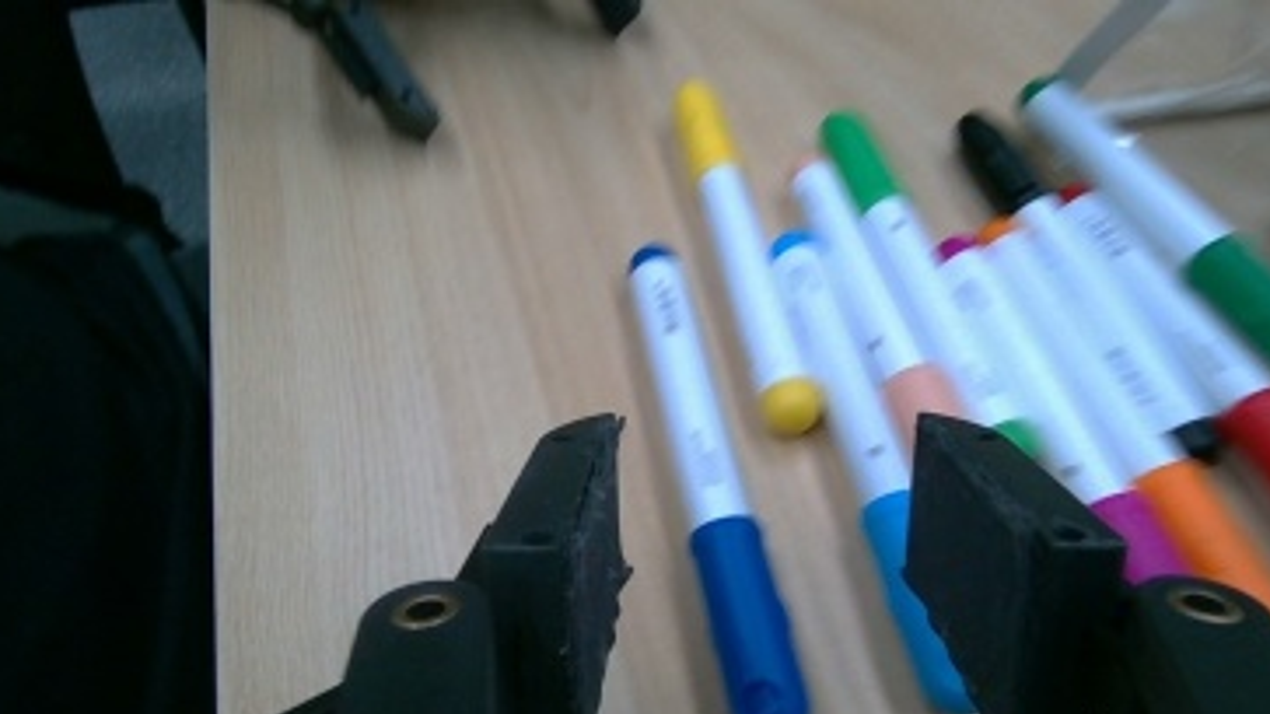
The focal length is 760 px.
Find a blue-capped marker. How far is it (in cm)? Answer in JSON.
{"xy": [746, 610], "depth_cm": 15.6}
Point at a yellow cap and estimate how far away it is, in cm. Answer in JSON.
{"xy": [694, 106], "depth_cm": 24.6}
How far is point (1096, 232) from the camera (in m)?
0.222
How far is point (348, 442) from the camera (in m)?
0.193
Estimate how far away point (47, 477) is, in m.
0.192
